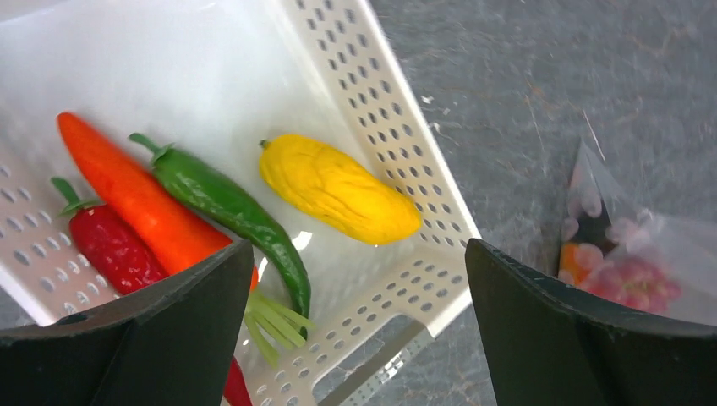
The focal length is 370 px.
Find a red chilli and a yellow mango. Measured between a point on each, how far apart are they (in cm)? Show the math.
Red chilli: pixel (110, 245), depth ≈ 20.3 cm
Yellow mango: pixel (338, 190), depth ≈ 23.8 cm
Difference in the image plane ≈ 13.0 cm
Depth difference = 23.8 − 20.3 = 3.5 cm
Distance = √(difference in the image plane² + depth difference²) = √(13.0² + 3.5²) = 13.5 cm
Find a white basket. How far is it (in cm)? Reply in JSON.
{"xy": [397, 144], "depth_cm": 24.7}
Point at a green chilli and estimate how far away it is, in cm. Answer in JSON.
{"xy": [228, 207], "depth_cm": 22.5}
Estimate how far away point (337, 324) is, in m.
0.274
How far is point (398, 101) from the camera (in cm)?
22.0
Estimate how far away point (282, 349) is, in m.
0.260
